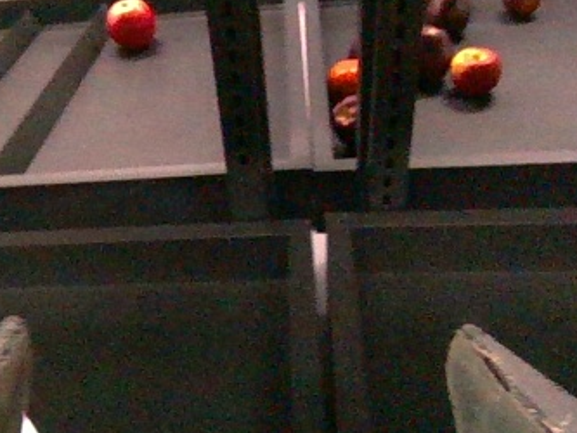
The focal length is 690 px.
What is the depth value of pixel (349, 132)?
(A) 1589 mm (B) 598 mm (C) 2589 mm (D) 975 mm
D
What's the camera depth reading for pixel (311, 30)?
(A) 1249 mm (B) 603 mm
A
How far from the camera would you say pixel (297, 212) is?
(A) 1594 mm (B) 868 mm (C) 2926 mm (D) 473 mm
B
Depth reading at pixel (492, 324)?
(A) 754 mm (B) 1080 mm
A
